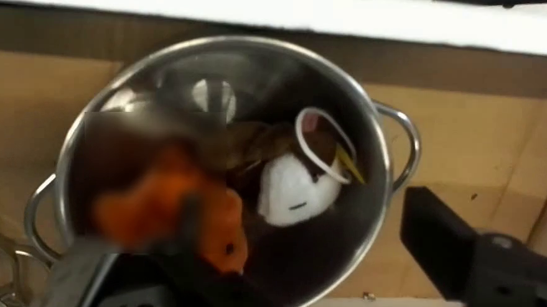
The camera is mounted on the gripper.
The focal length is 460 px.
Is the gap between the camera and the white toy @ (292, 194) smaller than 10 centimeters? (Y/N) N.
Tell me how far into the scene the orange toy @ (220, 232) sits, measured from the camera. 18 centimeters.
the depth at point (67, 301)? 9 centimeters.
